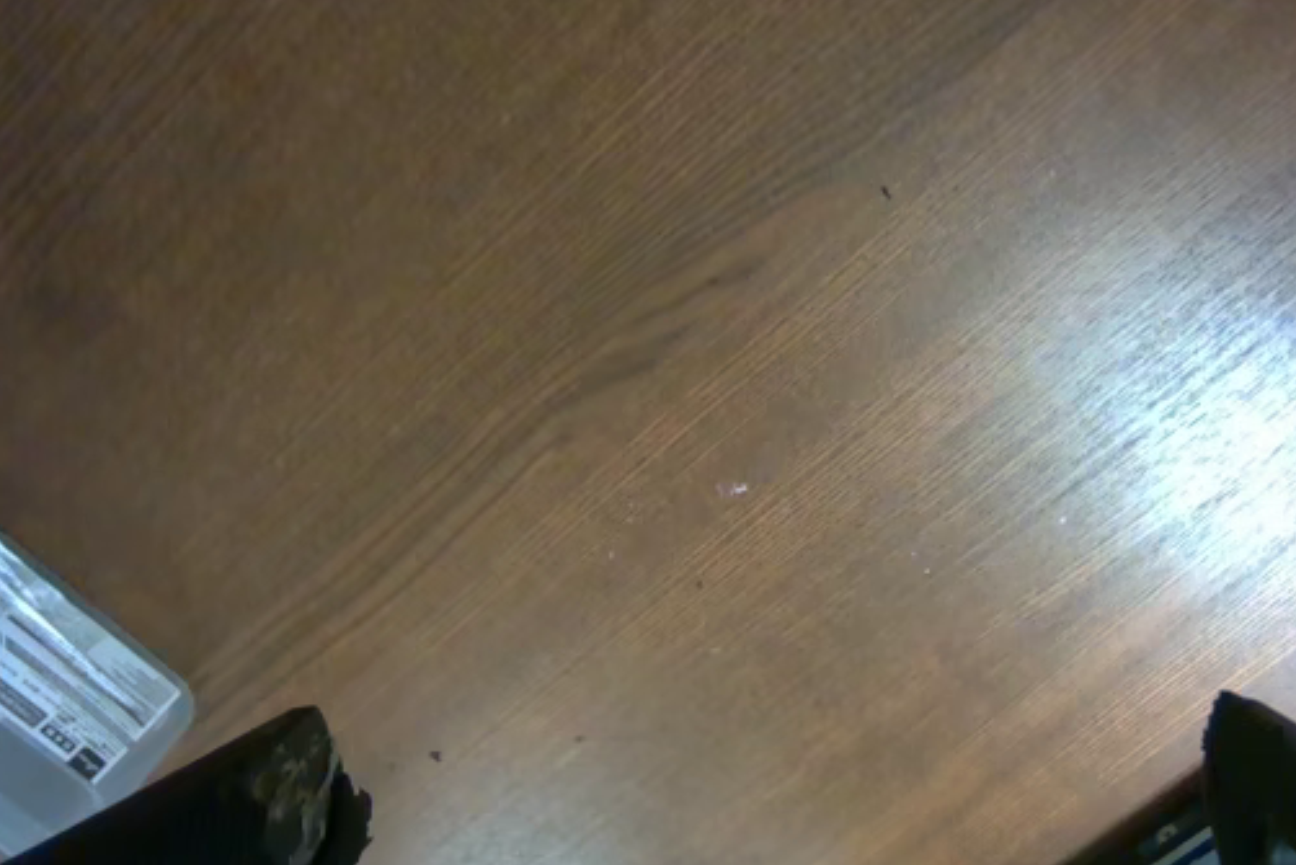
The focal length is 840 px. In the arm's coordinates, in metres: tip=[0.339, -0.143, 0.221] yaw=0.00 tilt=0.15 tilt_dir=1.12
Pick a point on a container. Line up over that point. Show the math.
Container: at (55, 708)
Spot straight below the gripper: (701, 366)
Error right in the picture ≈ -0.219 m
Error up in the picture ≈ -0.103 m
Picture right, in the arm's axes = (cos(yaw), sin(yaw)) = (cos(0.00), sin(0.00)) = (1.000, 0.000)
Picture up, in the arm's axes = (-sin(yaw), cos(yaw)) = (0.000, 1.000)
Move = error right · picture right + error up · picture up = -0.219 · (1.000, 0.000) + (-0.103) · (0.000, 1.000) = (-0.219, -0.103) m
Goal = tip + move = (0.339, -0.143) + (-0.219, -0.103) = (0.120, -0.246) m
Distance to move = √((-0.219)² + (-0.103)²) = 0.242 m
Lined up before the move (within 0.02 m)? 0.242 ≥ 0.02, so no
